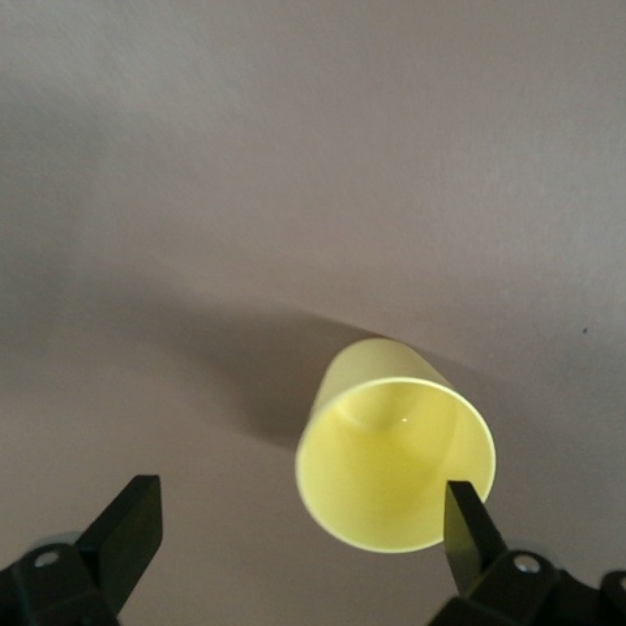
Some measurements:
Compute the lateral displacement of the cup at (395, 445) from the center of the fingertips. right by 4.2 centimetres
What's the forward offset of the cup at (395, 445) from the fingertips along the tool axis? approximately 9.9 centimetres
